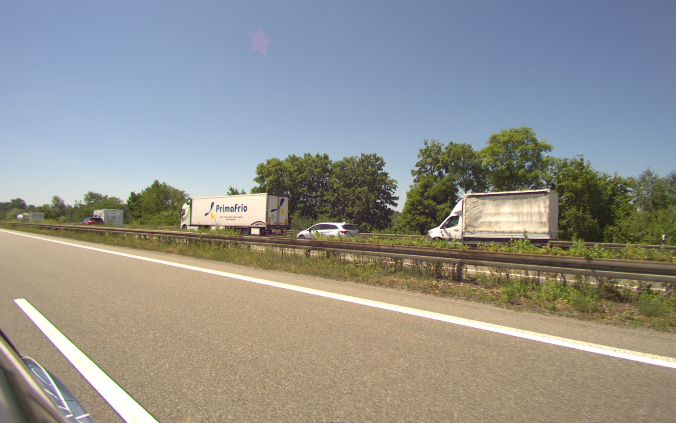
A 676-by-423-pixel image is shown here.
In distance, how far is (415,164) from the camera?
121 feet

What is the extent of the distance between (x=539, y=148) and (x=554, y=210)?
1418cm

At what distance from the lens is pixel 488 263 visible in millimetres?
7040

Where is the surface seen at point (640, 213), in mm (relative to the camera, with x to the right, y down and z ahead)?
(19428, 190, 22184)

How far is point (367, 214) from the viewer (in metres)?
39.4

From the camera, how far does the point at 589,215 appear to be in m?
16.4

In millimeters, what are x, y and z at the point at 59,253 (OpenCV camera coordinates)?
(-11431, 1765, 14702)

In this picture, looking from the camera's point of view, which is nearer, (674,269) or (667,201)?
(674,269)

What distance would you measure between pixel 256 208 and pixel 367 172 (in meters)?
13.9

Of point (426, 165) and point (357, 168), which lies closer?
point (426, 165)

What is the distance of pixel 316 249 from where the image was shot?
10.2 metres

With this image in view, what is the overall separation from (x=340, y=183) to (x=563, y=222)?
27.8 m

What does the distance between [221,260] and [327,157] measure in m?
35.4

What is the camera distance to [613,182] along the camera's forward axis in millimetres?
27485

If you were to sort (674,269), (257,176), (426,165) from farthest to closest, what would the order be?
(257,176) > (426,165) > (674,269)

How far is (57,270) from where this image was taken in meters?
9.83

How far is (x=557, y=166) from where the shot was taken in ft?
88.3

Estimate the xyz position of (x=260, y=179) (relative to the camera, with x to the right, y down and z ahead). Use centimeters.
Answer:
(-1026, -421, 5002)

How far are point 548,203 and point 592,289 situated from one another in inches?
523

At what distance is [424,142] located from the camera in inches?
1436

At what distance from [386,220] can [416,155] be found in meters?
8.17

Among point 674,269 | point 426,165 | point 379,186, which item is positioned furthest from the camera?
point 379,186

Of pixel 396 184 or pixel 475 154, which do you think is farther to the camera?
pixel 396 184
